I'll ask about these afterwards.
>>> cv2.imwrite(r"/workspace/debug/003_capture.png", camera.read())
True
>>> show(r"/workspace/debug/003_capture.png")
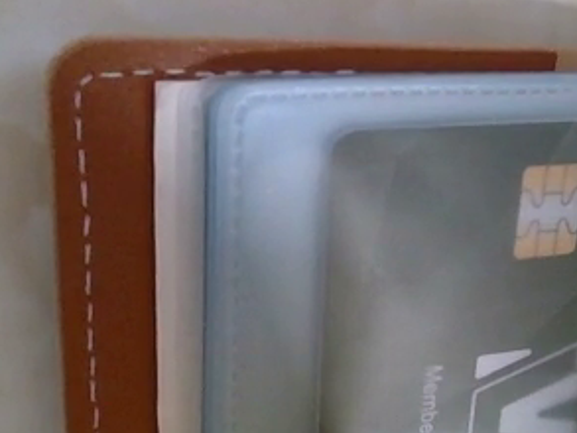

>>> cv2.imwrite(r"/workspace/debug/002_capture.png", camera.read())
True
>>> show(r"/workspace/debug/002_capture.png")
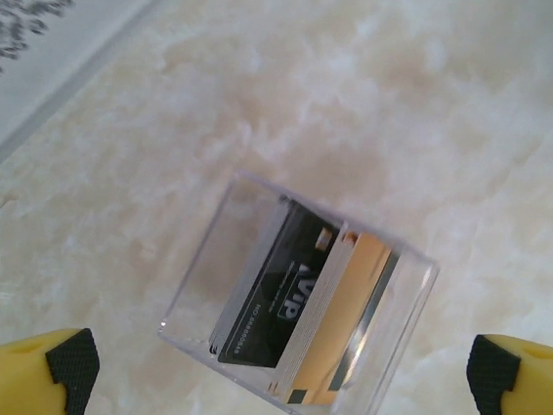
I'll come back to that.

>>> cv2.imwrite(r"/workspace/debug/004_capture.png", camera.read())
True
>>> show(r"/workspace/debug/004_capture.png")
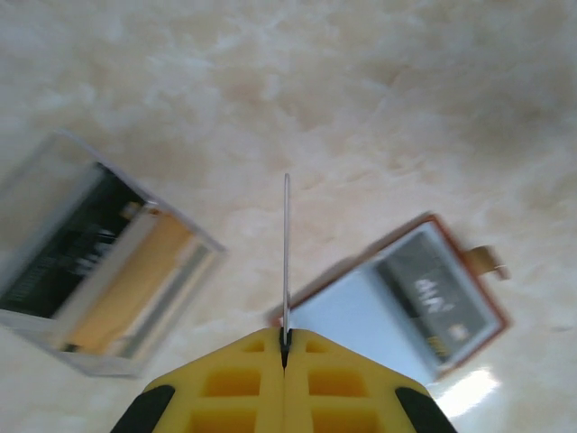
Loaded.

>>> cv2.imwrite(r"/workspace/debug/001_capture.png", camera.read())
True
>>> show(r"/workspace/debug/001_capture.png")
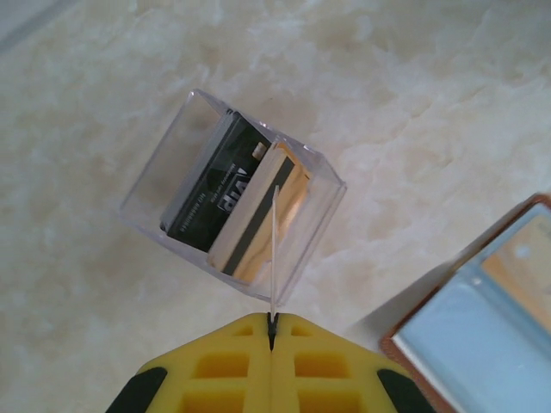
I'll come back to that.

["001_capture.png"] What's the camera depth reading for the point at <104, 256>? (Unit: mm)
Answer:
284
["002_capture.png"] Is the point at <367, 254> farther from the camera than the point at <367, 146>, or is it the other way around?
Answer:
point at <367, 146>
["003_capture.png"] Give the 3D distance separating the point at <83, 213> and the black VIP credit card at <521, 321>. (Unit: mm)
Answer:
51
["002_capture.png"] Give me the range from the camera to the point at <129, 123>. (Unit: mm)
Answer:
341
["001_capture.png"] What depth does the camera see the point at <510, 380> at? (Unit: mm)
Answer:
204
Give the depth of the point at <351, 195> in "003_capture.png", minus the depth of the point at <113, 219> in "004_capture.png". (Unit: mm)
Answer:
-130
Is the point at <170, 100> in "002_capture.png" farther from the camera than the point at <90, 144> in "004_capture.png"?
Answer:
Yes
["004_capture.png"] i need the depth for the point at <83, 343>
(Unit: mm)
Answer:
194
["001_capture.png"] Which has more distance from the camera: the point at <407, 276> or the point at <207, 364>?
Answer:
point at <407, 276>
